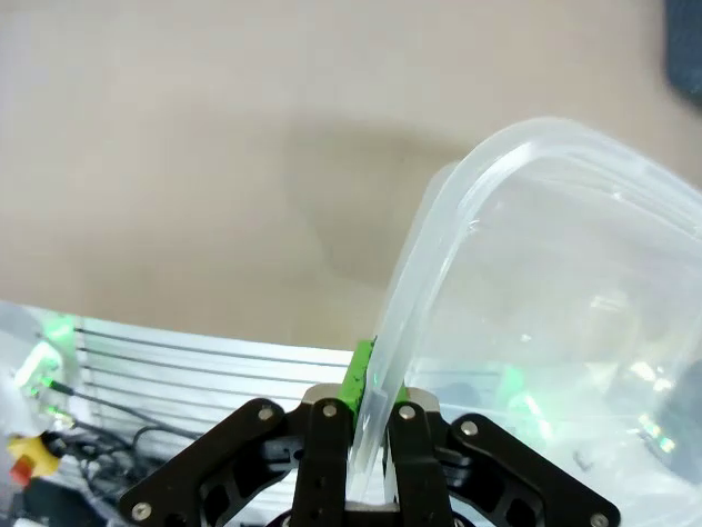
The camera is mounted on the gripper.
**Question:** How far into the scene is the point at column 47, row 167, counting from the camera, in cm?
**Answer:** 23.9cm.

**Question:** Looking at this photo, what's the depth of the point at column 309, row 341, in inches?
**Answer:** 12.6in.

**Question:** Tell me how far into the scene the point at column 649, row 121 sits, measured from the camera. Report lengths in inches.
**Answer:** 11.0in.

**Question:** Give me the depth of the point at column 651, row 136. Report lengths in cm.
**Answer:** 28.6cm.

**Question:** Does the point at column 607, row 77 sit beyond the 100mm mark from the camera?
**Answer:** Yep.

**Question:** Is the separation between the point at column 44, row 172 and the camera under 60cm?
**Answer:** Yep.

